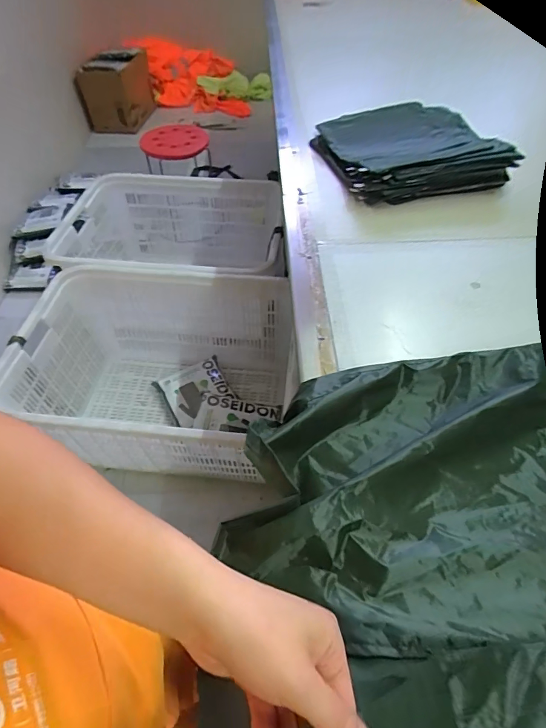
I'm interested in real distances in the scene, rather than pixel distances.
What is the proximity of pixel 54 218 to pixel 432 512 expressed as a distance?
200.3 centimetres

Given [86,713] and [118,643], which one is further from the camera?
[118,643]

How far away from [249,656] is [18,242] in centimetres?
204.6

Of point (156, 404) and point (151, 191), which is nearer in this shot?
point (156, 404)

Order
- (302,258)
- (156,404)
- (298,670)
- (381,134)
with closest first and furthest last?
1. (298,670)
2. (302,258)
3. (381,134)
4. (156,404)

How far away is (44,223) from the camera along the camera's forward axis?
1.839 meters

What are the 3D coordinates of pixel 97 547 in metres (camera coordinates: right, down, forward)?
(-0.107, 0.111, 0.249)

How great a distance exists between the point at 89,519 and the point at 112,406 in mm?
1273

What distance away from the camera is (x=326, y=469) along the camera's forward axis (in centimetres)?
45.5

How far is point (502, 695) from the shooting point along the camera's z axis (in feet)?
1.053

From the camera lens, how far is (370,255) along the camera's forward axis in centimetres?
69.8

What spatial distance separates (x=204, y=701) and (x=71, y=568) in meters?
0.496

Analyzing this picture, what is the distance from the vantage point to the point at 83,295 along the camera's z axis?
4.471 feet

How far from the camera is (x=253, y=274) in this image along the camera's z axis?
4.249ft

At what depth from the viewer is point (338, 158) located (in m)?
0.902

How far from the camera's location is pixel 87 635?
310mm

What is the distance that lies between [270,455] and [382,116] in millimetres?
913

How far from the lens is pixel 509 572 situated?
38.1 centimetres

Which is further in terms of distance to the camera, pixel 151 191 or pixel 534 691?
pixel 151 191

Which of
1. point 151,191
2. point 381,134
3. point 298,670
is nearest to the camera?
point 298,670

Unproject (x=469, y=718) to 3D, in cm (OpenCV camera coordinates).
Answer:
(15.0, 26.9, 31.3)

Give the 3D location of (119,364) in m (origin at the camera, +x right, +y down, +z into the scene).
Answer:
(-0.574, 0.001, 1.539)

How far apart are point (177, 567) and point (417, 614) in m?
0.253
